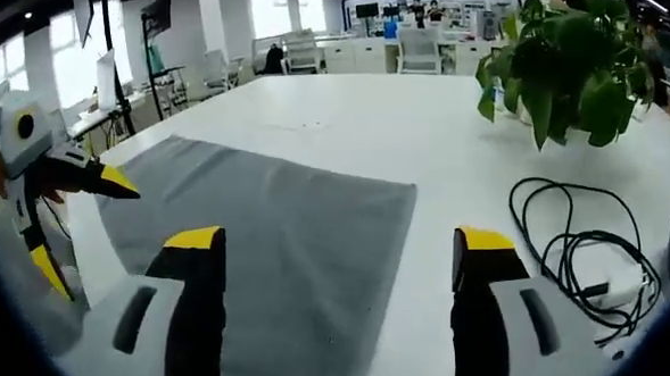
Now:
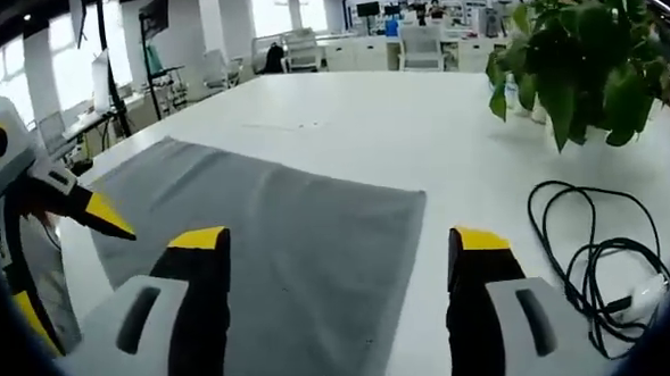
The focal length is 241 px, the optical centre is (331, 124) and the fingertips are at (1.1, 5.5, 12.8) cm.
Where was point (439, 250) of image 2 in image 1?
[428, 235]
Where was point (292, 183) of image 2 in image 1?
[296, 177]
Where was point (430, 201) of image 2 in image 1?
[420, 192]
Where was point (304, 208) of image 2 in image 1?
[307, 198]
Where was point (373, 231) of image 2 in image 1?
[369, 217]
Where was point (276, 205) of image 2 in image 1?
[283, 196]
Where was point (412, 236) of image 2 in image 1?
[404, 223]
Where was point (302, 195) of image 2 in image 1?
[305, 188]
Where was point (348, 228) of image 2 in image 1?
[347, 216]
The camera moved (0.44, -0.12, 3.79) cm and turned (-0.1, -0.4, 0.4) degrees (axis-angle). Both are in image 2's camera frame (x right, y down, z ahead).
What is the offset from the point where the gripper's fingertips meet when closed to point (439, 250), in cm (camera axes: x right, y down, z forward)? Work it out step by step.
In image 1: (428, 235)
Lens distortion: too large to triangulate
Depth ≈ 20.3 cm
Right of the camera ≈ 11.1 cm
Down from the camera ≈ 12.9 cm
Offset = (right, down, depth) - fingertips = (11.1, 12.9, 20.3) - (1.1, 5.5, 12.8) = (10.0, 7.4, 7.5) cm
Would closing now pinch that exact spot? no
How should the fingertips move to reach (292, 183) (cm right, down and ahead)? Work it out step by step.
In image 1: (296, 177)
Lens distortion: small
Corrected for the turn = (296, 177) rotated by (0.1, 0.4, -0.4) degrees = (298, 177)
Parallax in x = 298 - 292 = 6 px, too small to triangulate
Depth ≈ 35.3 cm
Right of the camera ≈ -5.8 cm
Down from the camera ≈ 9.0 cm
Offset = (right, down, depth) - fingertips = (-5.8, 9.0, 35.3) - (1.1, 5.5, 12.8) = (-6.9, 3.5, 22.5) cm
Would closing now pinch that exact spot? no
